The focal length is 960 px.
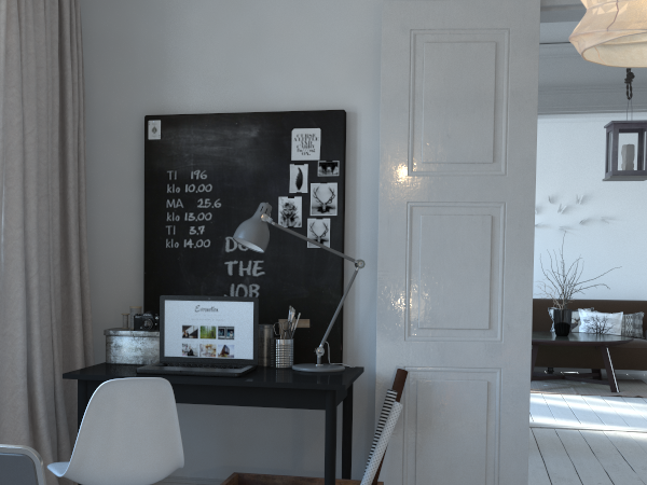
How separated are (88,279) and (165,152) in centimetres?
70

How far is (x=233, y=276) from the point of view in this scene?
4434mm

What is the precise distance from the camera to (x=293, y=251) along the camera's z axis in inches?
173

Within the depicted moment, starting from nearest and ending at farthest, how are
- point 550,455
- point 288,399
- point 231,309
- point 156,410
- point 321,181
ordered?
point 156,410 < point 288,399 < point 231,309 < point 321,181 < point 550,455

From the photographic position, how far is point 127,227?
15.0 feet

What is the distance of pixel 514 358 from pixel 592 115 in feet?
11.8

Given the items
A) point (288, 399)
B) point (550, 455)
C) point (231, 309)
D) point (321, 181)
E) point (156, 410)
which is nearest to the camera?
point (156, 410)

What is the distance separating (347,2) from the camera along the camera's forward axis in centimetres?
444

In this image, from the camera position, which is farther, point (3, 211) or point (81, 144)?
point (81, 144)

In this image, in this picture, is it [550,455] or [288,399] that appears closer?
[288,399]

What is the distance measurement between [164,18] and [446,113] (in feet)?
4.66

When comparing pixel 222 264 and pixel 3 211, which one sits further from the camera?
pixel 222 264

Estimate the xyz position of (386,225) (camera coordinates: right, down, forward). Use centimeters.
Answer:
(27, -7, 422)

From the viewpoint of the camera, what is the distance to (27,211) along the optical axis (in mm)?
3896

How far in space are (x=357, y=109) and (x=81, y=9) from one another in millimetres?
1439

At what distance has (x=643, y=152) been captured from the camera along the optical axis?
5560 mm

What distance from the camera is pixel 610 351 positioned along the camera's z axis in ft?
33.0

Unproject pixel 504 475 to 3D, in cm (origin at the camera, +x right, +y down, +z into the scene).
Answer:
(79, 102, 420)

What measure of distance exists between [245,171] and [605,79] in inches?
148

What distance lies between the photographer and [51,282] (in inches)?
161

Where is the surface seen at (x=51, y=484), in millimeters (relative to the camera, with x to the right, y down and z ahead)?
(-1158, 1030, 3936)

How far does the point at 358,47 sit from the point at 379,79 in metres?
0.17

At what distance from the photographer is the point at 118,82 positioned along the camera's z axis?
4602 millimetres
